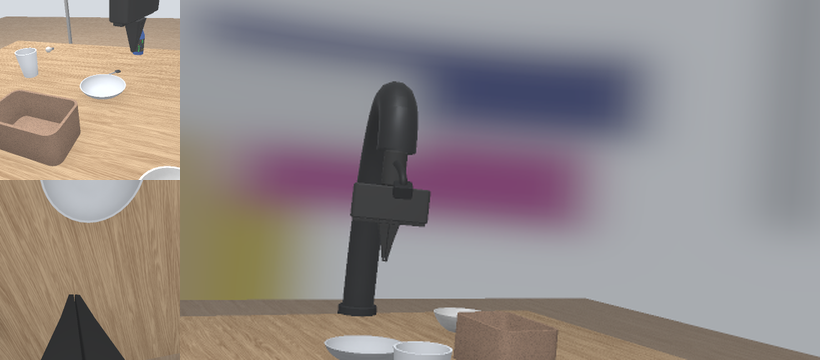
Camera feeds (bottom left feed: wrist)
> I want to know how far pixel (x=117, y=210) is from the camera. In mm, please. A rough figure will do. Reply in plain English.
Seen from the camera, pixel (x=117, y=210) lies at a depth of 251 millimeters.
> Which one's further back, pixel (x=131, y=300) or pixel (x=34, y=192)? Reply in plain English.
Between pixel (x=34, y=192) and pixel (x=131, y=300), the one that lies farther from the camera is pixel (x=131, y=300).
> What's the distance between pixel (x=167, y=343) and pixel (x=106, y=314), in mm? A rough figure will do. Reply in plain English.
Pixel (x=167, y=343) and pixel (x=106, y=314) sit about 164 millimeters from each other.
